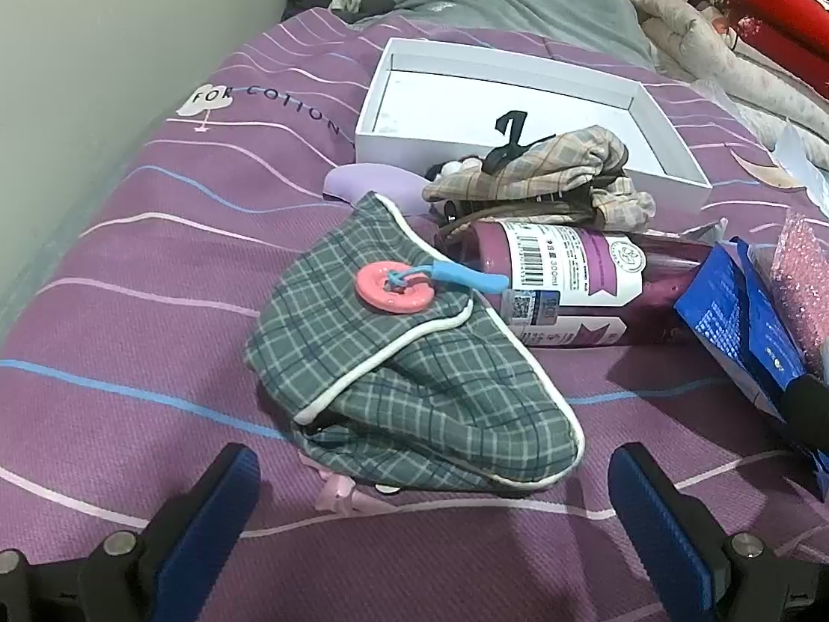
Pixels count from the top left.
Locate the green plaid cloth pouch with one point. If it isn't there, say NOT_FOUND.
column 415, row 369
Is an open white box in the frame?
Yes
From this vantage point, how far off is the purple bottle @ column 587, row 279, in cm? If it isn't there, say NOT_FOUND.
18.0
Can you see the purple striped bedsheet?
Yes
